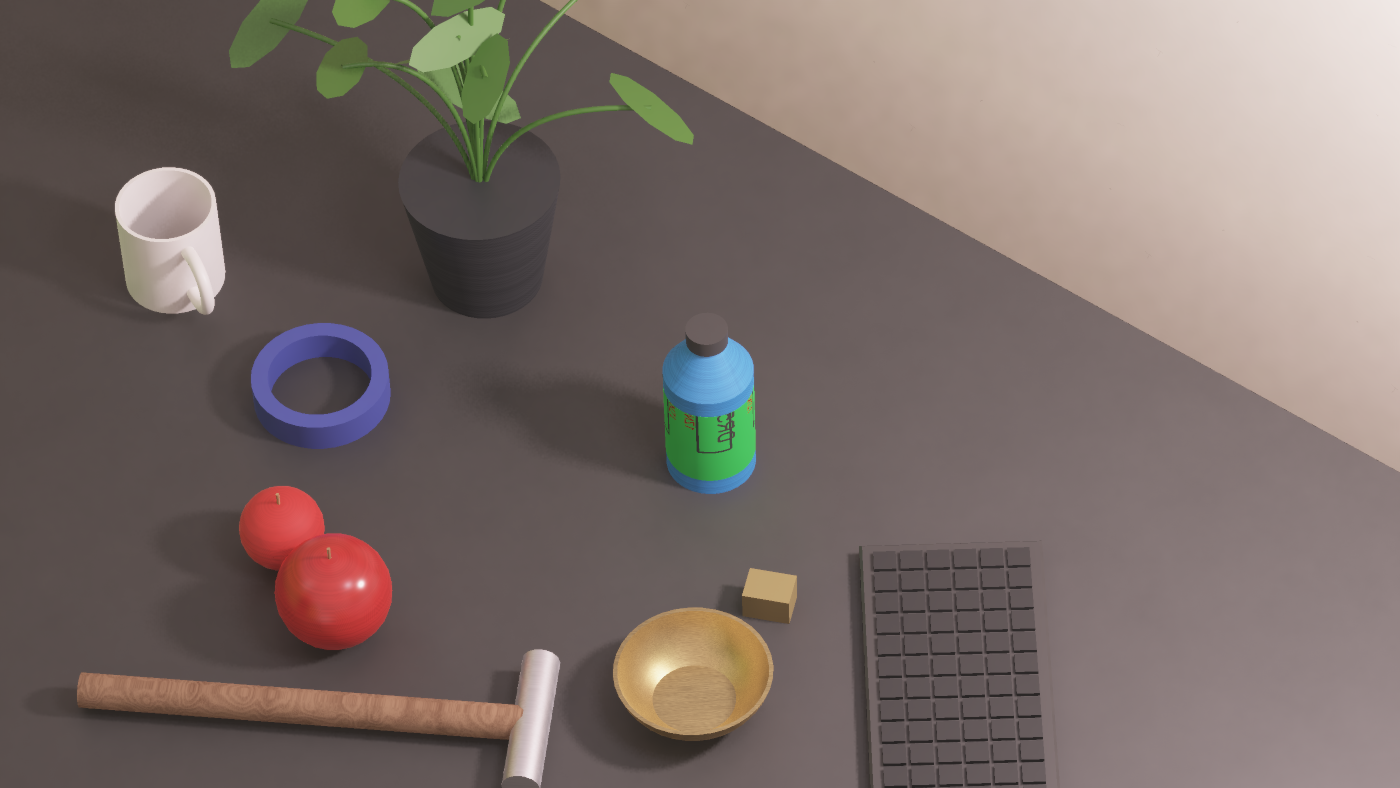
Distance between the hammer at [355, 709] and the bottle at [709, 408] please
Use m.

0.33 m

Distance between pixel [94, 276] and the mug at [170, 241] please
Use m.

0.11 m

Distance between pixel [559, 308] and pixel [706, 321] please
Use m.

0.23 m

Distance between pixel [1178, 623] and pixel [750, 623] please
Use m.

0.30 m

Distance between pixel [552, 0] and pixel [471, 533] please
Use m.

0.78 m

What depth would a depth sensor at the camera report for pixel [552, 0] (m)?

4.69 m

